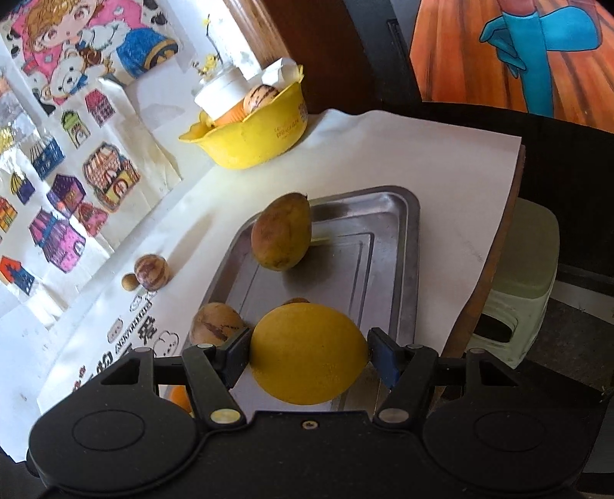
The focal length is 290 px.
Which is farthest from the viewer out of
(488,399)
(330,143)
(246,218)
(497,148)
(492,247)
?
(330,143)

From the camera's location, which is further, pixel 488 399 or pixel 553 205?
pixel 553 205

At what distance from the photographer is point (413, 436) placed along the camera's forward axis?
49 mm

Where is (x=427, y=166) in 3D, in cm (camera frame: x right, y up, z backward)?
(12.6, 10.6, -27.7)

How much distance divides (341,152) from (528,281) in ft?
1.264

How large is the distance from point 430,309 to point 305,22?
1.653 feet

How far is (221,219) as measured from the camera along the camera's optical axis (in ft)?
1.215

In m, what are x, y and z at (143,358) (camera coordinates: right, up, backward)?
(-0.050, -0.028, -0.073)

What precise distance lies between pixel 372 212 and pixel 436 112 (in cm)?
46.8

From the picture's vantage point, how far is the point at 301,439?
0.165 feet

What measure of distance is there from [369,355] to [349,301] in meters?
0.090

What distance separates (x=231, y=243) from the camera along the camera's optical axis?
0.311 metres

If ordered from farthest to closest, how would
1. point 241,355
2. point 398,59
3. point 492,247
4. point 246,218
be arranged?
point 398,59
point 246,218
point 492,247
point 241,355

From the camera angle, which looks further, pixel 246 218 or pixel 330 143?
pixel 330 143

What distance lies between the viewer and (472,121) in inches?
19.56

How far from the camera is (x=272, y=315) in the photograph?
123 mm

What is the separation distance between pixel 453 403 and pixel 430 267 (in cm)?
16.5

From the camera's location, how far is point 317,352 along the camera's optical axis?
0.112 meters

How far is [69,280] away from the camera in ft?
1.147

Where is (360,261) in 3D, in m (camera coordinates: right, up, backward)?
(0.041, 0.003, -0.229)

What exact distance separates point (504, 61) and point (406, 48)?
204mm

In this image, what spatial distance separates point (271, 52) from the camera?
379mm

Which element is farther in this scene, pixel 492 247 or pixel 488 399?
pixel 492 247
